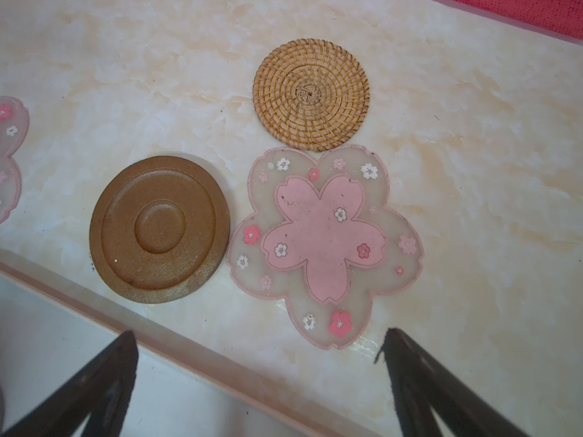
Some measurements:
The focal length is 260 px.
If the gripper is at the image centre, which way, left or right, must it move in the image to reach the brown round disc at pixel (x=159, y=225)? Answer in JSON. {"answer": "left"}
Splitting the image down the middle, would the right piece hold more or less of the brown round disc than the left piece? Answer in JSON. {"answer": "less"}
